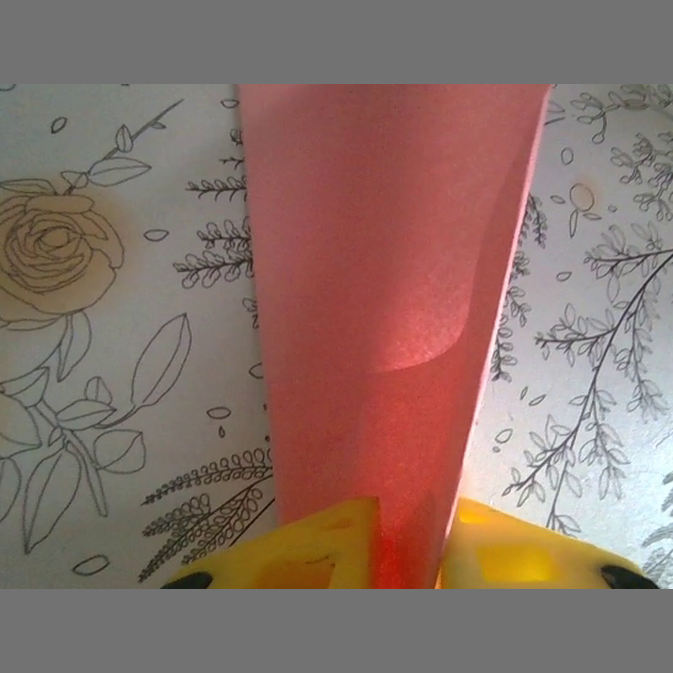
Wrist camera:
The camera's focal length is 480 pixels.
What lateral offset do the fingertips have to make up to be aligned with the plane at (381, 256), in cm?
0.6 cm to the left
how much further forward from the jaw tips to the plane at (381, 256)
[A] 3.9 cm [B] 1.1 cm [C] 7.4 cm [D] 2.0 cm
A
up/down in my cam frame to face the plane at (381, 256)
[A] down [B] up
B
